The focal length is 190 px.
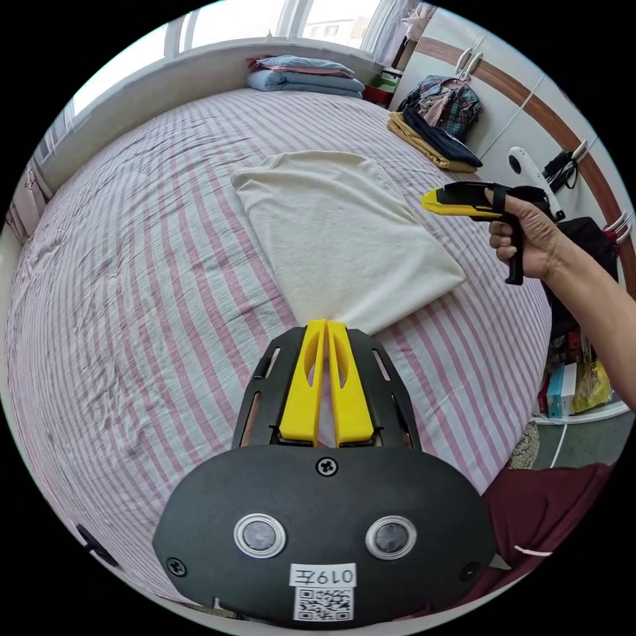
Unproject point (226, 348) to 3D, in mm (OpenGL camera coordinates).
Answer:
(-92, -26, -167)

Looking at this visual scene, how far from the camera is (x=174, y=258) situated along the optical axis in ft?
0.606

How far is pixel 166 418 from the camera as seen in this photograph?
0.461ft

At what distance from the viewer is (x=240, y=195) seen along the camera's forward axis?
204mm

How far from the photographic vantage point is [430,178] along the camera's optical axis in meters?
0.324

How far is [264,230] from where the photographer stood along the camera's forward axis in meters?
0.195

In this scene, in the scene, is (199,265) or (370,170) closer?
(199,265)

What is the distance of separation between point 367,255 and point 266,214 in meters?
0.132

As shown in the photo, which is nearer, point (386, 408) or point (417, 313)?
point (386, 408)

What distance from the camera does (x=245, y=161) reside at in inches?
9.38

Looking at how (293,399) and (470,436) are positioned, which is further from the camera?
(470,436)

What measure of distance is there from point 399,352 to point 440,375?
7.0 cm

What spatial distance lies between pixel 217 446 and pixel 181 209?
31.9 centimetres

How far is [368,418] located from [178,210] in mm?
343

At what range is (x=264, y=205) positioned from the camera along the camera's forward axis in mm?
205

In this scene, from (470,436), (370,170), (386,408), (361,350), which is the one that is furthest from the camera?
(370,170)

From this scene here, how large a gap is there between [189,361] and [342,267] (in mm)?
190

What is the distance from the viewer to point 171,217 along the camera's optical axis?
0.199 m

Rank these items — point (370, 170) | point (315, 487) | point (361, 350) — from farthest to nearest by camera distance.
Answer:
point (370, 170), point (361, 350), point (315, 487)

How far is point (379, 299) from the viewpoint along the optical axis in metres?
0.187

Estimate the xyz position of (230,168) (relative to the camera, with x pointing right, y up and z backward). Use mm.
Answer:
(-153, 259, -230)

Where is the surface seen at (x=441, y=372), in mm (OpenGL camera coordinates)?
(148, -63, -196)

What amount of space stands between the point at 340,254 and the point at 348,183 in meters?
0.137
